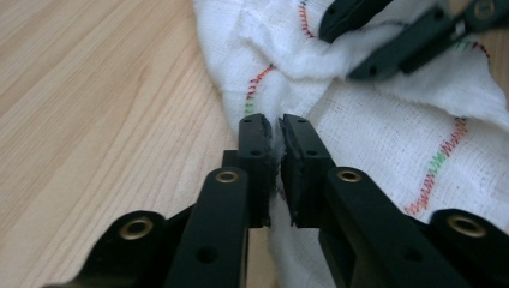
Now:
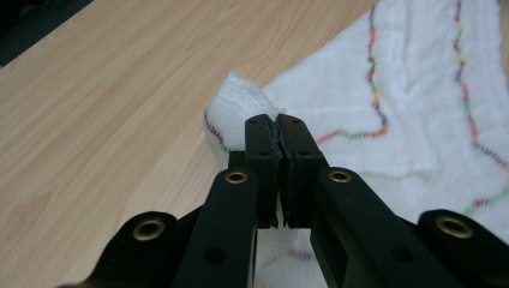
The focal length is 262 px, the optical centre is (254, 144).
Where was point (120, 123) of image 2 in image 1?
[4, 108]
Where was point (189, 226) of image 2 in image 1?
on the gripper
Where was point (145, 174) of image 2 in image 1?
[39, 189]
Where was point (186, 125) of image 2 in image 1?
[107, 108]
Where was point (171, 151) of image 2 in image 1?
[81, 150]
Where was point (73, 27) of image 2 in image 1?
out of view
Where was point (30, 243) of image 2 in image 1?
out of view
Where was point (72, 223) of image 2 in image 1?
out of view
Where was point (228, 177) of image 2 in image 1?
on the gripper
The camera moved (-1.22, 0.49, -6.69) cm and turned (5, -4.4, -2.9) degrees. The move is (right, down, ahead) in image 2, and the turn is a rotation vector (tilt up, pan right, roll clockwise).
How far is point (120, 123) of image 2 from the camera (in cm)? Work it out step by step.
Match in image 1: (4, 108)
Lens distortion: small
Without the rotation = (4, 108) rotated by (-5, 4.4, 2.9) degrees = (43, 122)
Parallax in x = 43 - 120 = -77 px
Pixels from centre = 43 - 254 = -211 px
Depth = (focal length * move right - pixels from centre * move ahead) / parallax = (262 * (-1.22) - (-211) * (-6.69)) / (-77) = (-319.64 - 1411.59) / (-77) = -1731.23 / (-77) = 22.5 cm
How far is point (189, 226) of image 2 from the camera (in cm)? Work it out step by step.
Match in image 1: it moves with the camera, so can't triangulate
Depth: about 7.0 cm
